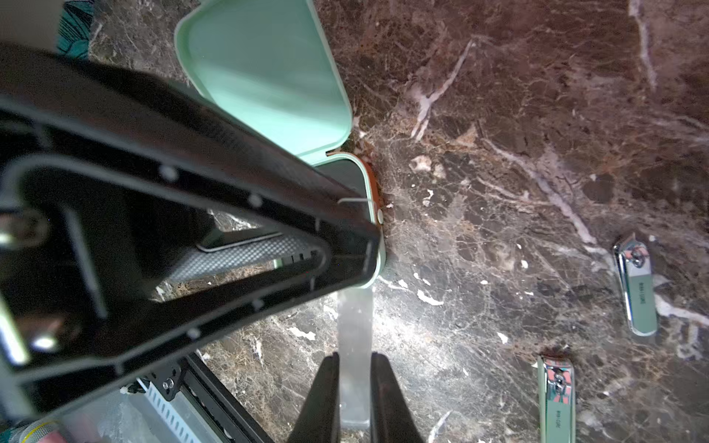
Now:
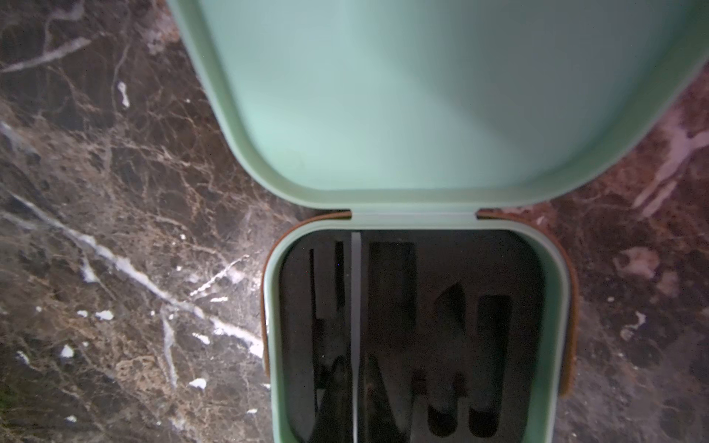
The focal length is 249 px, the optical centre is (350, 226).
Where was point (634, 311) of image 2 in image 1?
[426, 189]
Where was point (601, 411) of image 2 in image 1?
[424, 249]
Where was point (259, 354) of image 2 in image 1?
hidden
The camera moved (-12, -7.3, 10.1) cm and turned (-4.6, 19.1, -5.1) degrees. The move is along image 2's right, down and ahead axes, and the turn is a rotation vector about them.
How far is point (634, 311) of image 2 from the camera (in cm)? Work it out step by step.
Same point in image 1: (426, 189)
Lens distortion: small
With the camera's turn undone = (426, 189) rotated by (4.6, -19.1, 5.1) degrees = (345, 173)
Shift in x = 345 - 634 = -289 px
Pixels from centre = 345 - 350 = -5 px
Depth = (focal length * move right - pixels from centre * move ahead) / shift = (249 * (-12) - (-5) * 10.1) / (-289) = (-2988 - (-50.5)) / (-289) = -2937.5 / (-289) = 10.2 cm
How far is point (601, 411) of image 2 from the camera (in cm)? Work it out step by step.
Same point in image 1: (424, 249)
Lens distortion: small, but non-square pixels can throw off triangulation
Depth by eye ~ 10.8 cm
